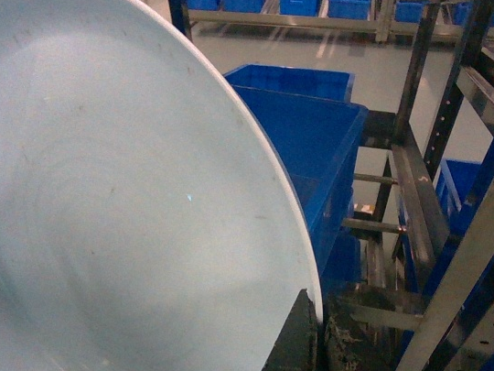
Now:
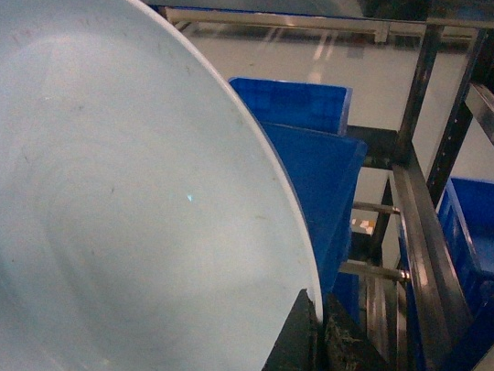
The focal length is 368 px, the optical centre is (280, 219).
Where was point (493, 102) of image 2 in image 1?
[482, 83]
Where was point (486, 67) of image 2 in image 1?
[474, 51]
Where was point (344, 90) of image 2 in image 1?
[347, 75]
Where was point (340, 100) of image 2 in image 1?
[344, 84]
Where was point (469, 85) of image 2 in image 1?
[460, 68]
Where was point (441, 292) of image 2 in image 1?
[432, 236]
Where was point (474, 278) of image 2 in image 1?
hidden
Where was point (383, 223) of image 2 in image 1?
[383, 202]
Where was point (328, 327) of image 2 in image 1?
on the gripper
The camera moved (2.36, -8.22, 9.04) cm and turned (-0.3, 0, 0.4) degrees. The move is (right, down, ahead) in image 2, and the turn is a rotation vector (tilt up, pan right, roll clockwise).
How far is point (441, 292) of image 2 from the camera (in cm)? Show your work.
In image 1: (432, 236)
Lens distortion: small
Corrected for the turn = (432, 236) rotated by (0.3, 0, -0.4) degrees = (432, 233)
Parallax in y = 233 - 292 = -59 px
Pixels from centre = 233 - 219 = 14 px
Depth = (focal length × move down - pixels from centre × move ahead) / parallax = (368 × (-8.22) - 14 × 9.04) / (-59) = (-3024.96 - 126.56) / (-59) = -3151.52 / (-59) = 53.4 cm
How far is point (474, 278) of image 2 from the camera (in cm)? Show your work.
In image 1: hidden, so can't triangulate
Depth by eye ≈ 95.8 cm
